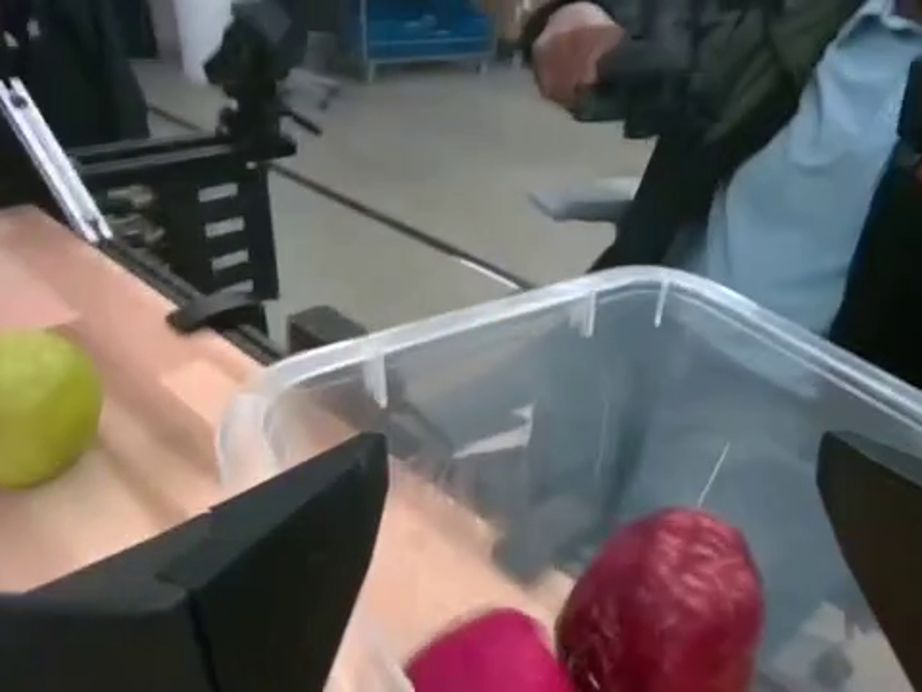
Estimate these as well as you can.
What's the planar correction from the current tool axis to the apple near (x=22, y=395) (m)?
0.26 m left, 0.06 m down.
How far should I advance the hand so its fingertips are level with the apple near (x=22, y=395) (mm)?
Approx. 163 mm.
